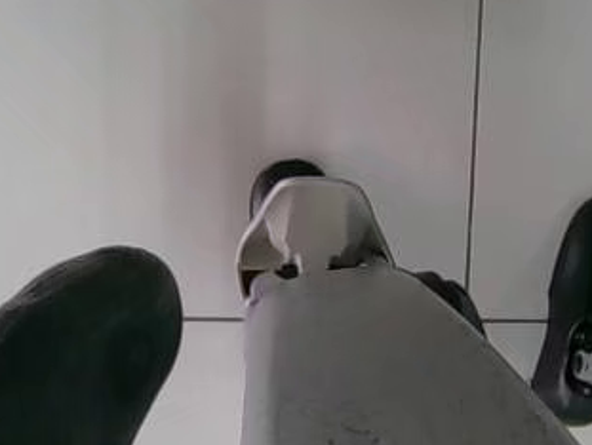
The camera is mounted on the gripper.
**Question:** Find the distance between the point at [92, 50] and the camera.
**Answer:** Around 57.3 cm.

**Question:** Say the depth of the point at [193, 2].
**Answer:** Around 57.5 cm.

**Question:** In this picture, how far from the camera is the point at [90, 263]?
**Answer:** Around 9.2 cm.

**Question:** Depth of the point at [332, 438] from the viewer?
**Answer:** Around 13.0 cm.

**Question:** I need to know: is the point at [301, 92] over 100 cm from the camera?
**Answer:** Nope.

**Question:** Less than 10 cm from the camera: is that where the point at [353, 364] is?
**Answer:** Nope.

